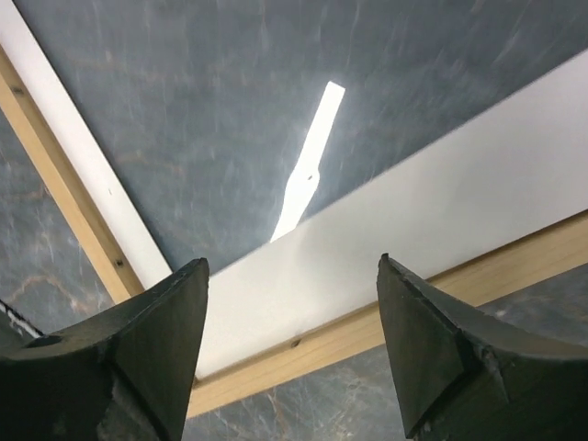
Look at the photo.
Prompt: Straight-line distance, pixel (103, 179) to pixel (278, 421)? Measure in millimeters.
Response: 179

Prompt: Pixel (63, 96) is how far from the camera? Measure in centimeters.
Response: 23.9

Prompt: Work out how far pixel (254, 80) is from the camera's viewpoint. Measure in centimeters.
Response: 19.4

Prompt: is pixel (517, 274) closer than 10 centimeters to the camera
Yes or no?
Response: no

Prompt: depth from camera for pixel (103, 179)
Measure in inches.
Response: 9.5

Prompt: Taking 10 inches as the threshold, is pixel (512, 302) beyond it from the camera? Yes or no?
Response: no

